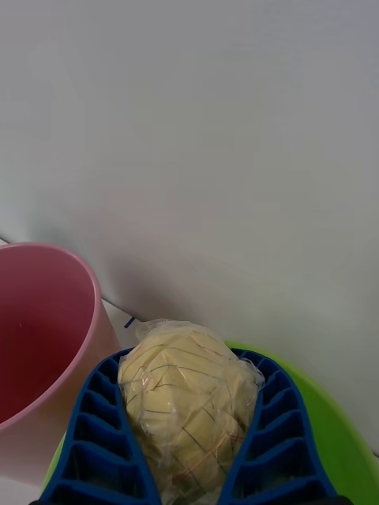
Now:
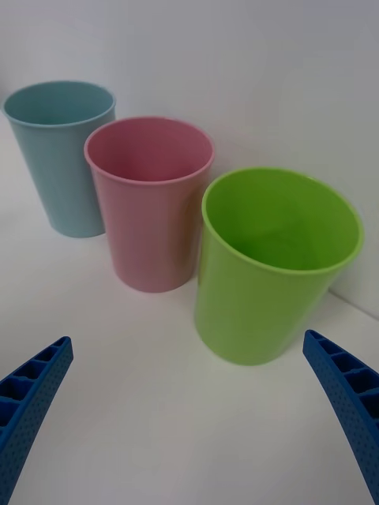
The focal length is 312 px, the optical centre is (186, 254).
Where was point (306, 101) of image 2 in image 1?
[244, 201]
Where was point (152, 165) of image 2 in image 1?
[41, 311]
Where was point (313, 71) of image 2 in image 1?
[243, 158]
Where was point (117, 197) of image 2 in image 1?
out of view
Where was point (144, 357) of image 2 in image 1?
out of view
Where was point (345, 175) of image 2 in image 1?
[331, 304]
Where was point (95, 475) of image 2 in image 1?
out of view
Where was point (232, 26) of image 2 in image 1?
[105, 100]
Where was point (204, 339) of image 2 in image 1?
out of view
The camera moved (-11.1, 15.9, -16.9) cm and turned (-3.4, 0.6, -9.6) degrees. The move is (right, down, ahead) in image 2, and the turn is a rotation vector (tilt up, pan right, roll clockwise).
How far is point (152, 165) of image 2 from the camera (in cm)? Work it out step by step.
Match in image 1: (41, 311)
Lens distortion: small
Corrected for the turn = (41, 311) rotated by (3.4, -0.6, 9.6) degrees = (32, 267)
Disparity in x = 32 − 152 = -120 px
Pixels from centre = 32 − 186 = -154 px
Depth = (focal length × move right − pixels from centre × move ahead) ÷ disparity = (312 × (-11.1) − (-154) × (-16.9)) ÷ (-120) = (-3463.2 − 2602.6) ÷ (-120) = -6065.8 ÷ (-120) = 50.5 cm
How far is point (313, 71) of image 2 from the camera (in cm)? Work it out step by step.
Match in image 1: (243, 158)
Lens distortion: too large to triangulate
Estimated depth ≈ 39.0 cm
